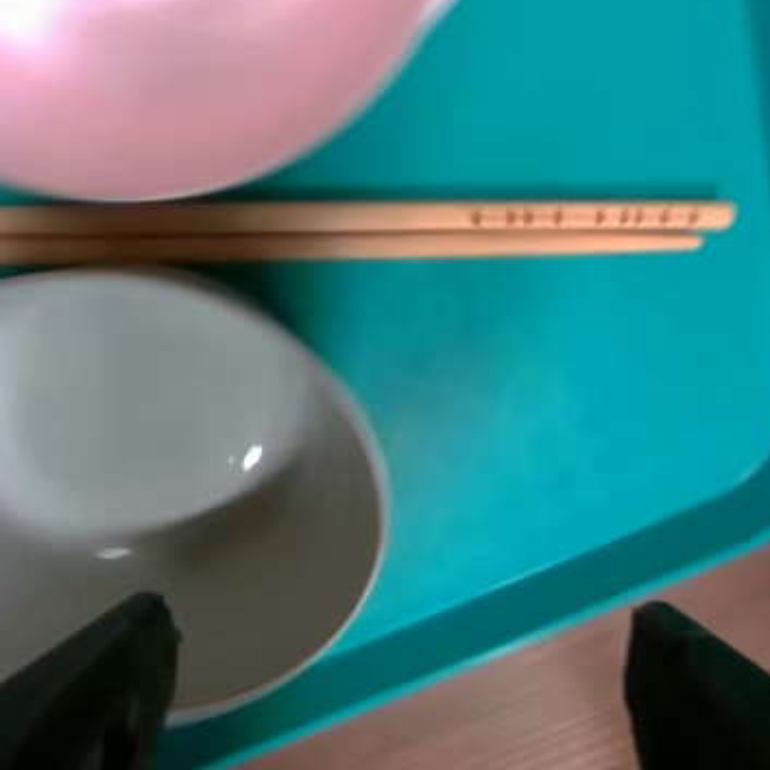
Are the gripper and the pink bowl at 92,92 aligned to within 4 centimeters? No.
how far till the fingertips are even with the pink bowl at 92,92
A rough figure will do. 9 centimeters ahead.
